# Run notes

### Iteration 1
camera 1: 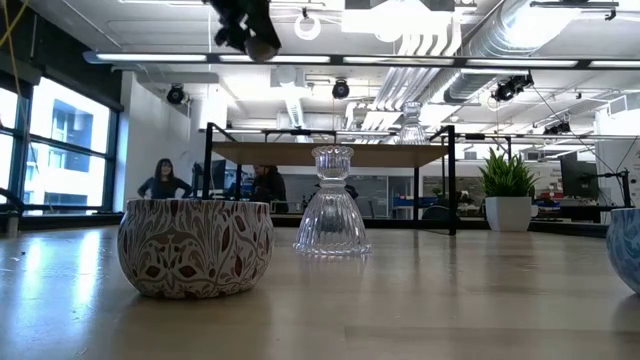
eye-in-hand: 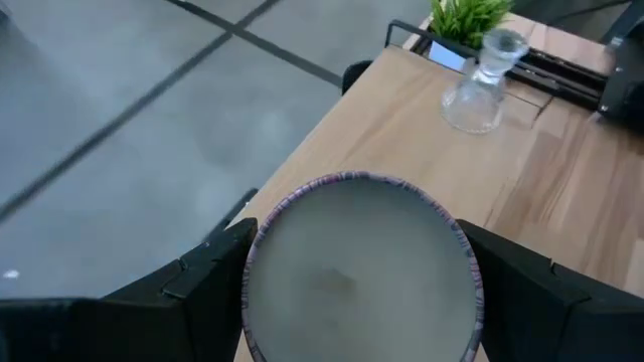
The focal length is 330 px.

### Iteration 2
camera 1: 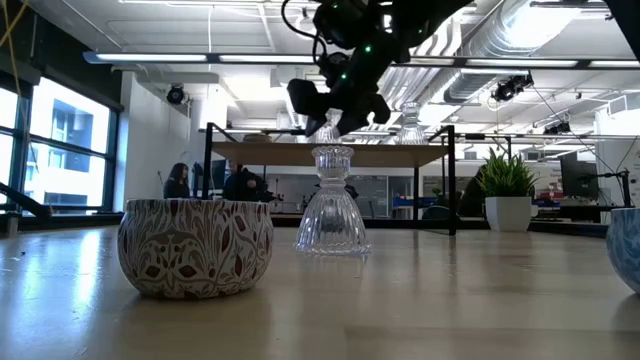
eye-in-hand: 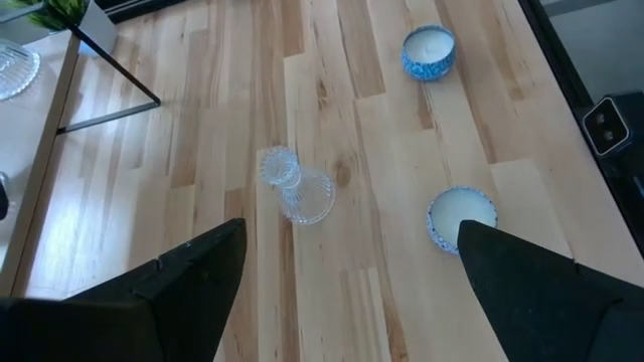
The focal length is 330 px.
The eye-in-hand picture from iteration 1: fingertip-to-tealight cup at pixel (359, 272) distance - 26 millimeters
